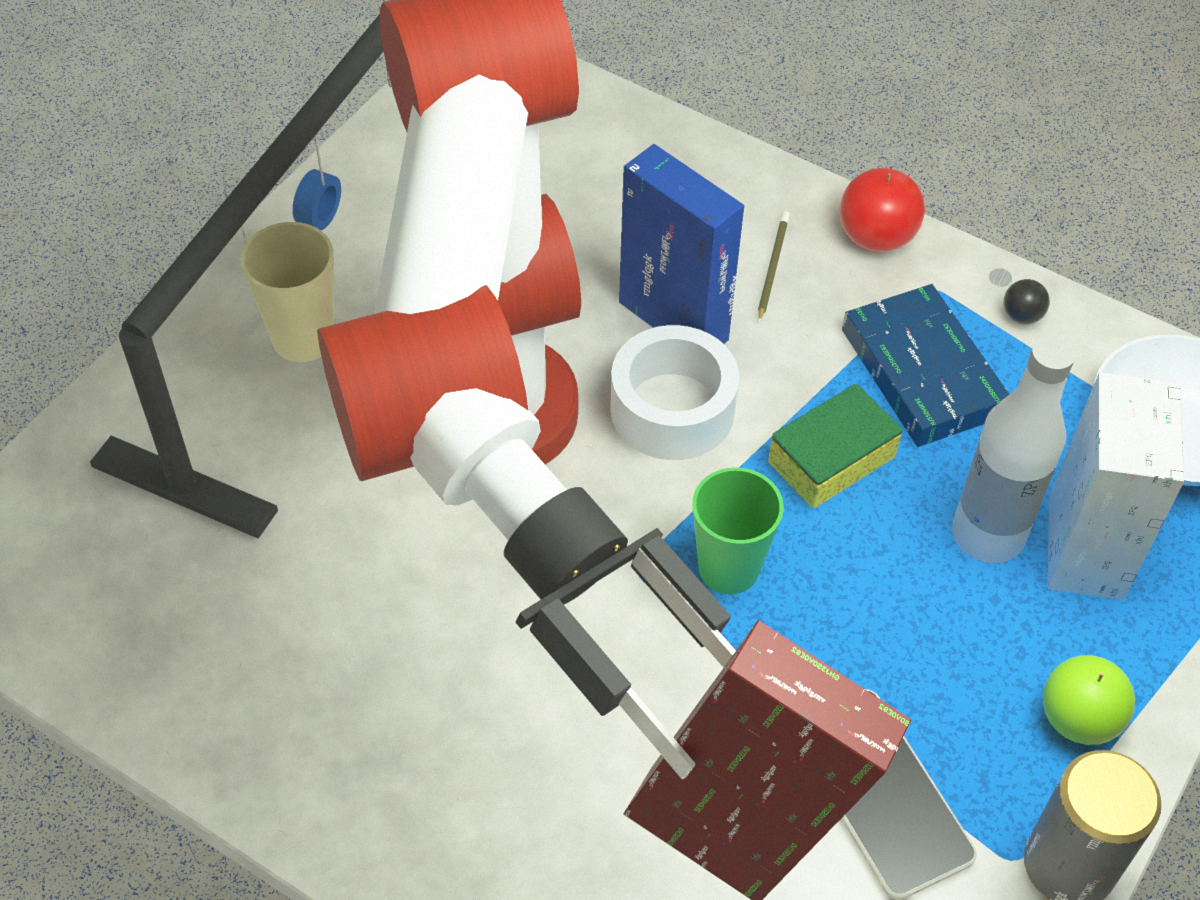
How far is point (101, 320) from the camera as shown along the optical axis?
239.2 centimetres

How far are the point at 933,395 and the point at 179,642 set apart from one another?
642 millimetres

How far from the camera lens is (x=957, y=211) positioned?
253.3cm

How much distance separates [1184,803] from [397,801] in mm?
1114

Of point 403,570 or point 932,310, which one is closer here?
point 403,570

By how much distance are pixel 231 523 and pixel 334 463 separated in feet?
0.329

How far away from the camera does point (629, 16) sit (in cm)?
277.2

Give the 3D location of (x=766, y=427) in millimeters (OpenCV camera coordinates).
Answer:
(140, -19, 1457)

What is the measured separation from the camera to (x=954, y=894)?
4.006 ft

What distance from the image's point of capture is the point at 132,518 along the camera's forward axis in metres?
1.396

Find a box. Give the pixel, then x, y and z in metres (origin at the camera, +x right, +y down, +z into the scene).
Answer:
(768, 763), at (0.092, 0.171, 0.944)

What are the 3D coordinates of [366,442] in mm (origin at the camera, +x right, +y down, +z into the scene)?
(-139, -4, 1030)

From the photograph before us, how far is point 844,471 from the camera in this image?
4.569 feet

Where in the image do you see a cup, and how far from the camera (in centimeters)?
(734, 517), 136.1 centimeters

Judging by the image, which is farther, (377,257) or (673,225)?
(377,257)

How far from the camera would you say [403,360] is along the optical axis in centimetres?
103.0

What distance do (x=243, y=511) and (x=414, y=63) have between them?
1.472 ft

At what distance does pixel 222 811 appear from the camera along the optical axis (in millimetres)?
1250
